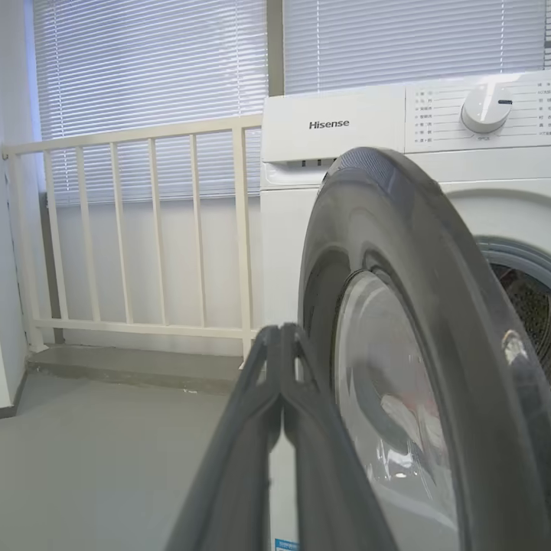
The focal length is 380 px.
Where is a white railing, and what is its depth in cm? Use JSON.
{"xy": [233, 125], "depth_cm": 112.9}
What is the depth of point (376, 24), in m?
1.065
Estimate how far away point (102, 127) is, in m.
1.368
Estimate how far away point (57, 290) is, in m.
1.596
